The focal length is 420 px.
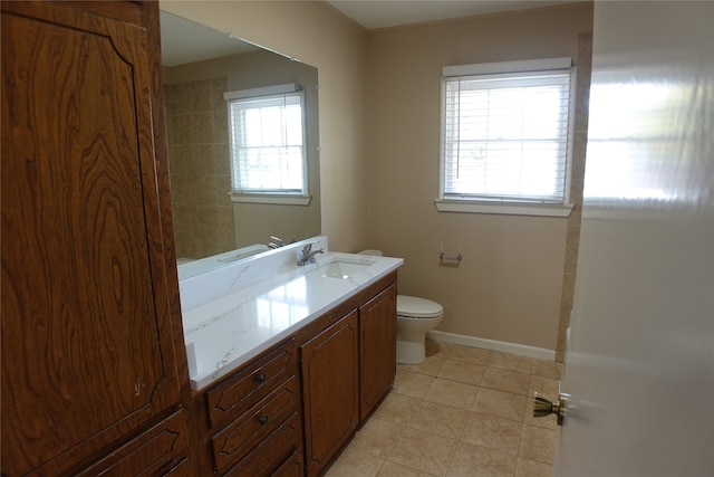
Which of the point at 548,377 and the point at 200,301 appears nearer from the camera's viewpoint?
the point at 200,301

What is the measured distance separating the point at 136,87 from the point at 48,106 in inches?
8.2

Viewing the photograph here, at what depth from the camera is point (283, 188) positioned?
2.56 m

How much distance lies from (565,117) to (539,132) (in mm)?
180

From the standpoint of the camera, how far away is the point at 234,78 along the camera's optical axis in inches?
82.7

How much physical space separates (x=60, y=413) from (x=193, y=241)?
1.10 meters

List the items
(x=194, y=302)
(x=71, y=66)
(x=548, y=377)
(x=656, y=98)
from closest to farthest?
1. (x=656, y=98)
2. (x=71, y=66)
3. (x=194, y=302)
4. (x=548, y=377)

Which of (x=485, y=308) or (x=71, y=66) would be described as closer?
(x=71, y=66)

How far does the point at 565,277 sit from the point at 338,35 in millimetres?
2362

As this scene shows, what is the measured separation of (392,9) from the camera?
114 inches

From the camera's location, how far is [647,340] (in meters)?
0.25

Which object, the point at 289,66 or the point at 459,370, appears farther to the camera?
the point at 459,370

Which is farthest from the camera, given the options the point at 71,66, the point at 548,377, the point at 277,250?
the point at 548,377

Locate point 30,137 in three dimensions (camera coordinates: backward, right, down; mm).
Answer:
(-794, -610, -188)

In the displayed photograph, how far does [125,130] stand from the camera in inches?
38.0

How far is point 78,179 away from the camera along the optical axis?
880 mm

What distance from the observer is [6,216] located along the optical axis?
0.77m

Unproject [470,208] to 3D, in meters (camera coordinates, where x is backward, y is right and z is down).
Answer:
(-3.27, 0.87, -0.23)

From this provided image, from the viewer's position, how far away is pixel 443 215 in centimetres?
337

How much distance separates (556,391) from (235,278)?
2.18 meters

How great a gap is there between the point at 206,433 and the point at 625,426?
1.28m

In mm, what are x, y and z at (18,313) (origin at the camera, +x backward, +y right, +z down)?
(-799, -637, 141)

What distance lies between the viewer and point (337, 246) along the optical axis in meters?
3.16
